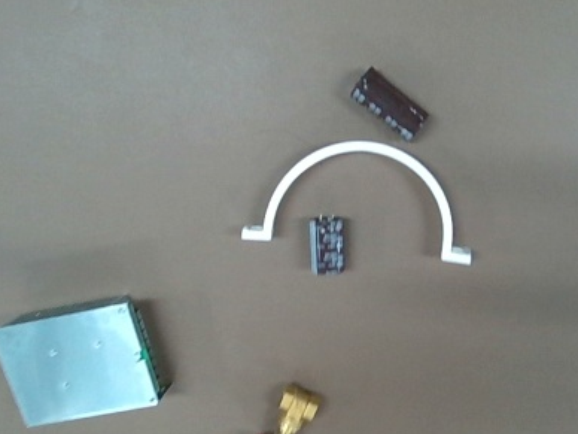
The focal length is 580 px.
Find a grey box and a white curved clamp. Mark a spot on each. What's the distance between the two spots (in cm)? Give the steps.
Grey box: pixel (78, 360), depth ≈ 51.3 cm
White curved clamp: pixel (261, 233), depth ≈ 49.2 cm
Difference across the image ≈ 20.1 cm
Depth difference = 51.3 - 49.2 = 2.1 cm
Straight-line distance = √(difference across the image² + depth difference²) = √(20.1² + 2.1²) = 20.2 cm
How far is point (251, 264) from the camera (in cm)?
52.6
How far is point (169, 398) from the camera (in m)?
0.563
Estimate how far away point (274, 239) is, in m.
0.520
